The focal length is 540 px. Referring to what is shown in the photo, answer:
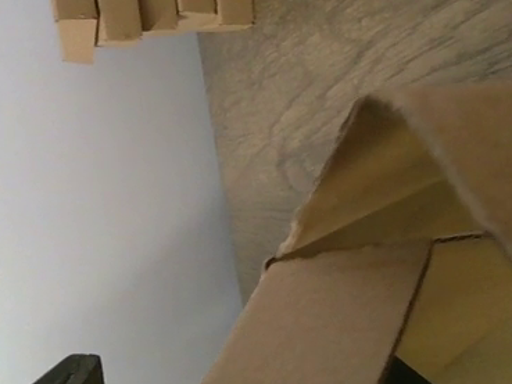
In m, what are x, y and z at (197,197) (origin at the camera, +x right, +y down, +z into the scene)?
(-0.079, 0.007, 0.728)

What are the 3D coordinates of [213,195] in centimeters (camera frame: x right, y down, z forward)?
(-5.9, 0.6, 73.4)

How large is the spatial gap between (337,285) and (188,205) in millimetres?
644

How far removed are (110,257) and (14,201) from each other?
0.14 m

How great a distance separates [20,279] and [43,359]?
0.11 m

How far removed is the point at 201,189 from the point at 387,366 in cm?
66.6

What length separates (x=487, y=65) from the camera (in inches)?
8.93

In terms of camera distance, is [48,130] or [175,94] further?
[175,94]

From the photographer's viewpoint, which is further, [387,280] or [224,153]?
[224,153]

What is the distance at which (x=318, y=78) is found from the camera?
376 millimetres

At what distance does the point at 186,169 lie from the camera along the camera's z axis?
0.72 metres

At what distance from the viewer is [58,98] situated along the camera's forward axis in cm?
67.8

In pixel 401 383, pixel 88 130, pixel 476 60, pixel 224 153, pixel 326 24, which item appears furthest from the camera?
pixel 88 130

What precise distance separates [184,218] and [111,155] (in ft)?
0.41

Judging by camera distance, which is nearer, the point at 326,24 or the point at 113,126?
the point at 326,24

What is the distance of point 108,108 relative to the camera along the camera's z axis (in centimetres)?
69.6

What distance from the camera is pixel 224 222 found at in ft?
2.42

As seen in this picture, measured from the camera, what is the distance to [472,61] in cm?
23.5

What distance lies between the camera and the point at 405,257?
0.269ft

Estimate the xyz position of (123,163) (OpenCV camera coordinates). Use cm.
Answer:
(-17.5, -3.8, 70.0)

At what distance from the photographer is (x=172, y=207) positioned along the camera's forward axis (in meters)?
0.72

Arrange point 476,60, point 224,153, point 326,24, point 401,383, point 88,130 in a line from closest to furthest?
1. point 401,383
2. point 476,60
3. point 326,24
4. point 224,153
5. point 88,130
